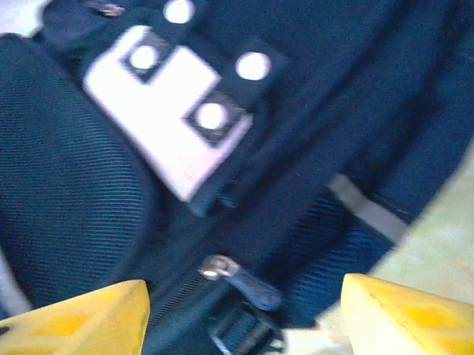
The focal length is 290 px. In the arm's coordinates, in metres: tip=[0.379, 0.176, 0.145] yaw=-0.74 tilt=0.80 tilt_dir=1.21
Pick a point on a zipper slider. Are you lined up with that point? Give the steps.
Zipper slider: pixel (261, 293)
Where the gripper would land, going straight down: (290, 279)
Gap right in the image ≈ -0.013 m
Gap up in the image ≈ -0.006 m
Image right, in the arm's axes = (cos(yaw), sin(yaw)) = (cos(-0.74), sin(-0.74)) = (0.738, -0.674)
Image up, in the arm's axes = (-sin(yaw), cos(yaw)) = (0.674, 0.738)
Move = gap right × image right + gap up × image up = -0.013 × (0.738, -0.674) + (-0.006) × (0.674, 0.738) = (-0.014, 0.004) m
New position = tip + move = (0.379, 0.176) + (-0.014, 0.004) = (0.365, 0.180) m
Distance to move = √((-0.014)² + 0.004²) = 0.015 m
Lined up (within 0.02 m)? 0.015 < 0.02, so yes
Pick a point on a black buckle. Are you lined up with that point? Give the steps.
Black buckle: pixel (246, 330)
Where the gripper would land, going straight down: (290, 279)
Gap right in the image ≈ -0.026 m
Gap up in the image ≈ -0.026 m
Image right, in the arm's axes = (cos(yaw), sin(yaw)) = (cos(-0.74), sin(-0.74)) = (0.738, -0.674)
Image up, in the arm's axes = (-sin(yaw), cos(yaw)) = (0.674, 0.738)
Move = gap right × image right + gap up × image up = -0.026 × (0.738, -0.674) + (-0.026) × (0.674, 0.738) = (-0.037, -0.002) m
New position = tip + move = (0.379, 0.176) + (-0.037, -0.002) = (0.342, 0.174) m
Distance to move = √((-0.037)² + (-0.002)²) = 0.037 m
Lined up (within 0.02 m)? 0.037 ≥ 0.02, so no
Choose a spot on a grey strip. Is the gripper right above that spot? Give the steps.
Grey strip: pixel (366, 210)
Where the gripper would land, going straight down: (290, 279)
Gap right in the image ≈ 0.043 m
Gap up in the image ≈ 0.035 m
Image right, in the arm's axes = (cos(yaw), sin(yaw)) = (cos(-0.74), sin(-0.74)) = (0.738, -0.674)
Image up, in the arm's axes = (-sin(yaw), cos(yaw)) = (0.674, 0.738)
Move = gap right × image right + gap up × image up = 0.043 × (0.738, -0.674) + 0.035 × (0.674, 0.738) = (0.055, -0.003) m
New position = tip + move = (0.379, 0.176) + (0.055, -0.003) = (0.434, 0.173) m
Distance to move = √(0.055² + (-0.003)²) = 0.055 m
Lined up (within 0.02 m)? 0.055 ≥ 0.02, so no
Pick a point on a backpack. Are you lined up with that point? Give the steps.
Backpack: pixel (349, 127)
Where the gripper would land, going straight down: (290, 279)
Gap right in the image ≈ 0.040 m
Gap up in the image ≈ 0.076 m
Image right, in the arm's axes = (cos(yaw), sin(yaw)) = (cos(-0.74), sin(-0.74)) = (0.738, -0.674)
Image up, in the arm's axes = (-sin(yaw), cos(yaw)) = (0.674, 0.738)
Move = gap right × image right + gap up × image up = 0.040 × (0.738, -0.674) + 0.076 × (0.674, 0.738) = (0.081, 0.029) m
New position = tip + move = (0.379, 0.176) + (0.081, 0.029) = (0.460, 0.205) m
Distance to move = √(0.081² + 0.029²) = 0.086 m
Lined up (within 0.02 m)? 0.086 ≥ 0.02, so no
